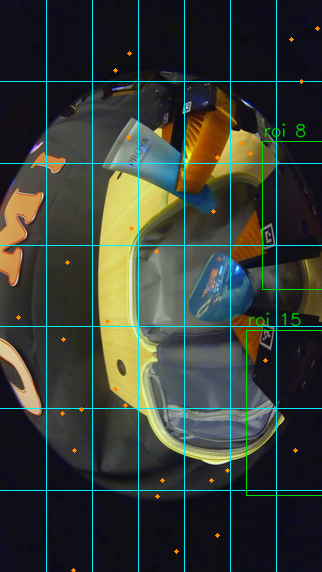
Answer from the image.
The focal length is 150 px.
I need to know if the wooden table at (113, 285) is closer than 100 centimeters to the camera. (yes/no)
Yes

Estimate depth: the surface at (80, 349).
Approx. 37.5 centimeters

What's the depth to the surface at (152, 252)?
Approx. 26.3 centimeters

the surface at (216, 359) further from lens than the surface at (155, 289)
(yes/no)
No

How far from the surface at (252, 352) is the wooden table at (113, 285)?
Approx. 48.6 centimeters

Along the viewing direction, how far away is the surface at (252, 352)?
Approx. 7.4 centimeters

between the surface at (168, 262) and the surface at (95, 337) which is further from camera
The surface at (95, 337)

